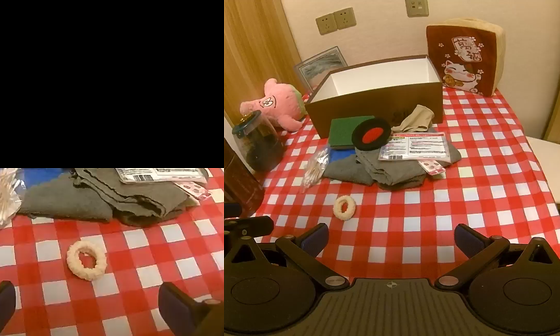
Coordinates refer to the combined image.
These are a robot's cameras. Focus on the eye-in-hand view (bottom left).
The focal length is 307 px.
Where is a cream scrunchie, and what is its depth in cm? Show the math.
Position in the image: (86, 260)
Edges: (66, 254), (107, 266)
Span in the image = sqrt((107 - 66)^2 + (266 - 254)^2) = 43 px
Real span: about 4.7 cm
Distance = focal length * real span / span in the image = 307 * 4.7 / 43 = 33.6 cm
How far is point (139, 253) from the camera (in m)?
0.36
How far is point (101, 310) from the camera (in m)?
0.32
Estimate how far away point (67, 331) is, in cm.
29.7
